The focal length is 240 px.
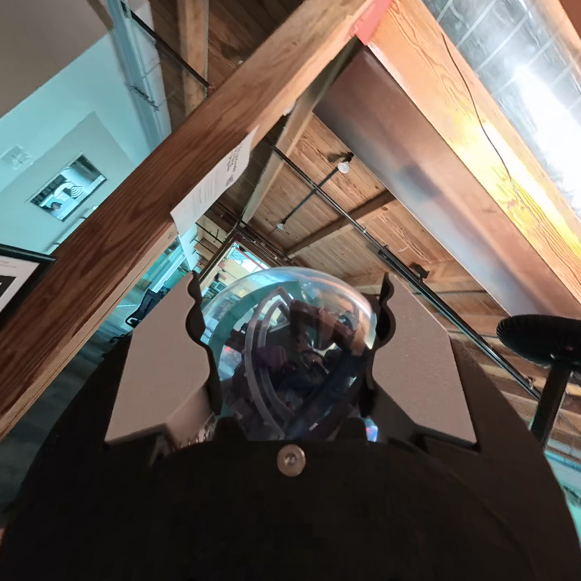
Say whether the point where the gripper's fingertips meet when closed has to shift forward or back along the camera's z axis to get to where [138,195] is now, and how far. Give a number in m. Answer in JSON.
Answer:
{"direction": "forward", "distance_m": 0.581}

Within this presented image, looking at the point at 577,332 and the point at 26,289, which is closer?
the point at 26,289

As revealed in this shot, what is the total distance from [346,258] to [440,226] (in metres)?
3.222

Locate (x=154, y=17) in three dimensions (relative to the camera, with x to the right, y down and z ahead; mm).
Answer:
(-1423, -2864, 2556)

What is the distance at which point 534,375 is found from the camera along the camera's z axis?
12.476 ft

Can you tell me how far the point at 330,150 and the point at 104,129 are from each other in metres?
2.738

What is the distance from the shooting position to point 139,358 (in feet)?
0.250

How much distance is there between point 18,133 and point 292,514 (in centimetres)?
364.0

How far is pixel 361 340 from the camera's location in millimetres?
158

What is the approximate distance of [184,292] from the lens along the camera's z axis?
107 mm

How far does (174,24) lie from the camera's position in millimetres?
2493

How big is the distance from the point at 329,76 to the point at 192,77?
179.6 centimetres

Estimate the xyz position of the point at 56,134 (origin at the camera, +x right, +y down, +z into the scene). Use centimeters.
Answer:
(-242.8, -161.3, 252.5)

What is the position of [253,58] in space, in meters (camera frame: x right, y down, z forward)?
(-0.133, -0.837, 0.879)

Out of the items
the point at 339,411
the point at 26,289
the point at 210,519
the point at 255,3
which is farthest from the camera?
the point at 255,3

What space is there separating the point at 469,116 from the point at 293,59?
1023 millimetres

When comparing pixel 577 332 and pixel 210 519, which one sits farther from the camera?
pixel 577 332

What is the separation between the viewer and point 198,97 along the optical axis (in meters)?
3.004

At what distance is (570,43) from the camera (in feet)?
2.783

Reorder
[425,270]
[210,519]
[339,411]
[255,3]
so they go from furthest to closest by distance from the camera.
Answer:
1. [425,270]
2. [255,3]
3. [339,411]
4. [210,519]

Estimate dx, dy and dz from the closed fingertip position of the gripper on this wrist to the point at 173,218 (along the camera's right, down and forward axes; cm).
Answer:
(-35.6, -20.7, 59.2)

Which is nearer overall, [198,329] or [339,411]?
[198,329]

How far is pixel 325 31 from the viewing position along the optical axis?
0.982 meters

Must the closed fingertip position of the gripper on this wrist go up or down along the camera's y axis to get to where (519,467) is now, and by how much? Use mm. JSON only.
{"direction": "down", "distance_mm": 52}

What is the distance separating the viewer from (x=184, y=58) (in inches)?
97.07

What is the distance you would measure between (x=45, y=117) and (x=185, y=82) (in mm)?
1415

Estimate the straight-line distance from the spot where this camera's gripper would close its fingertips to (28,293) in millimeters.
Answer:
763
